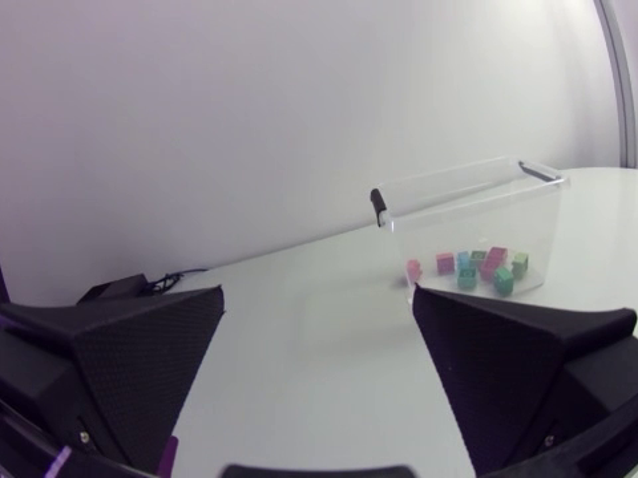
How far would I have to move to get from the container at (469, 211) to the surface at (194, 336) in a straight line? Give it in m.
=> Around 0.329 m
Is the container at (469, 211) out past 0.4 m from the camera? Yes or no?
=> No
Depth of the surface at (354, 237) from the viewer? Give it in m.
=> Around 0.773 m
Is the surface at (286, 68) out past 1.6 m from the camera? Yes or no?
=> No
Tell me the distance from the camera to the surface at (363, 345). Give it in m.
=> Around 0.416 m
Depth to the surface at (101, 48), please. Give it in m.
=> Around 0.550 m
